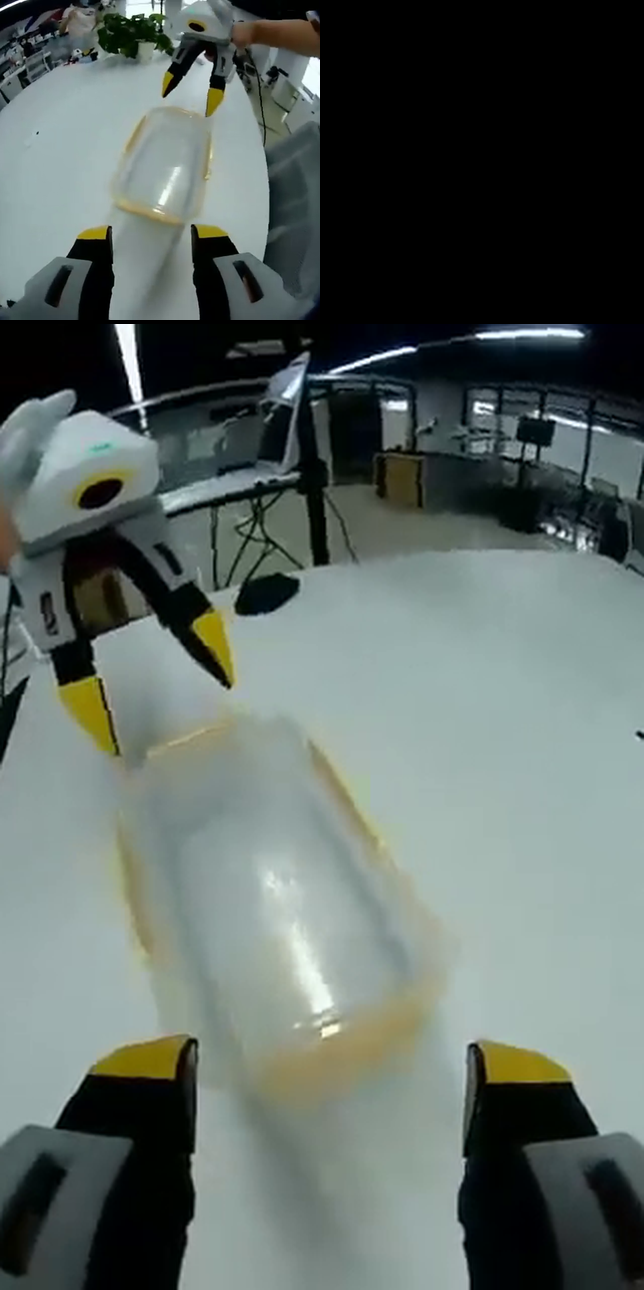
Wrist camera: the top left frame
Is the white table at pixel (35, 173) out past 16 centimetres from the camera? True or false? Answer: true
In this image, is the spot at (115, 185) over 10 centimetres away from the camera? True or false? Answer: true
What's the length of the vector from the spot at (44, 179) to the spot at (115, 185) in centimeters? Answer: 15.6
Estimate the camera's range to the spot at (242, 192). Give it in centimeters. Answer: 23.6
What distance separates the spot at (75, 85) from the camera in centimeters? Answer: 42.5
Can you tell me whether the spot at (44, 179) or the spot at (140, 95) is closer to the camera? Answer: spot at (44, 179)
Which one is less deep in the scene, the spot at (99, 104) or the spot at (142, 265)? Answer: spot at (142, 265)
